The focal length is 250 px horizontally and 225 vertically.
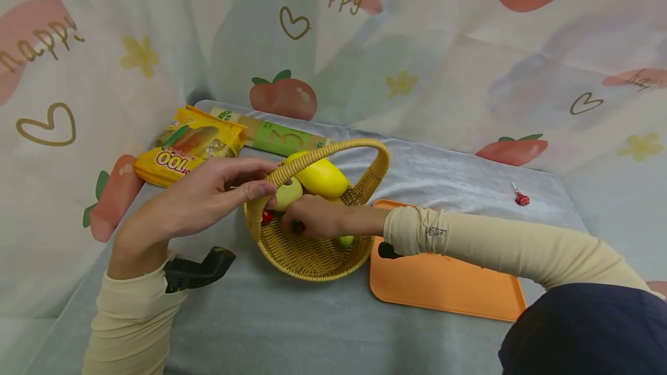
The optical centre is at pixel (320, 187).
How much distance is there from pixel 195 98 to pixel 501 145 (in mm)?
788

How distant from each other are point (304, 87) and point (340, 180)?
0.874 ft

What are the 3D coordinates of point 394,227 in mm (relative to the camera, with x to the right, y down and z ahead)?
(85, 51, 290)

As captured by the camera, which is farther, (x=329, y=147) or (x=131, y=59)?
(x=131, y=59)

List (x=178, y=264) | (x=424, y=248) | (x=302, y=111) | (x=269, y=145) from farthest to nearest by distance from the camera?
(x=302, y=111)
(x=269, y=145)
(x=424, y=248)
(x=178, y=264)

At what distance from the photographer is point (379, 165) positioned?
0.356 meters

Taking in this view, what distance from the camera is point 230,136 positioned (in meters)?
0.471

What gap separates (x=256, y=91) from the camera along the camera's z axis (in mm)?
567

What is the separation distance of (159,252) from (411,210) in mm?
271

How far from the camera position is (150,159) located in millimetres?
430

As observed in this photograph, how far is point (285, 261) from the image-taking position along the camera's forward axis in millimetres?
424

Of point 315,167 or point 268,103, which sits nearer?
point 315,167

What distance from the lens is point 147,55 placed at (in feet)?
1.366

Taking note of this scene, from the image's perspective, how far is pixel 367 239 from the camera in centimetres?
43.4

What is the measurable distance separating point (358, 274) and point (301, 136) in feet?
1.116

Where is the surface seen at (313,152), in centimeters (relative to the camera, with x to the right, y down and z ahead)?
(-0.8, -3.9, 25.1)

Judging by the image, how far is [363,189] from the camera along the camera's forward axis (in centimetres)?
43.0

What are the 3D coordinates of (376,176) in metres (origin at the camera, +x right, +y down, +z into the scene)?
(0.083, -0.018, 0.375)

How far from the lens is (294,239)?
0.452m

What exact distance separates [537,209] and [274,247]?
0.642m

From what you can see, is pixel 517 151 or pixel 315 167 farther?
pixel 517 151

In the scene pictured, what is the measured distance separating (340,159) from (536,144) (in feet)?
1.645

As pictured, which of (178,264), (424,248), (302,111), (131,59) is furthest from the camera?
(302,111)
